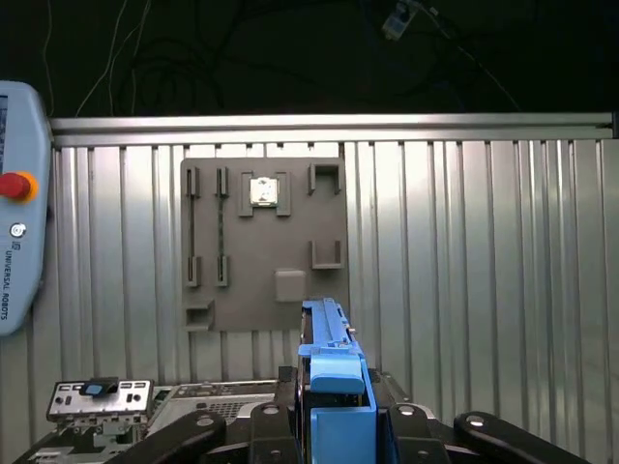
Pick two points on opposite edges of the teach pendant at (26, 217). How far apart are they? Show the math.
True span ≈ 27.0 cm
Endpoints: (26, 84), (26, 315)
Apparent span = 315 - 84 = 231 px
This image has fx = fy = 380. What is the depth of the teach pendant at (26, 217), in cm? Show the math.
Distance from the camera = focal length * true span / apparent span = 380 * 27.0 / 231 = 44.4 cm
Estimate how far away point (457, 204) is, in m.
0.511
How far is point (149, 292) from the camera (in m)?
0.483
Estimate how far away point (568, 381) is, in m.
0.518
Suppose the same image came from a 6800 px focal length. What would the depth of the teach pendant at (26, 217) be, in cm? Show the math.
Distance from the camera = focal length * true span / apparent span = 6800 * 27.0 / 231 = 794.8 cm
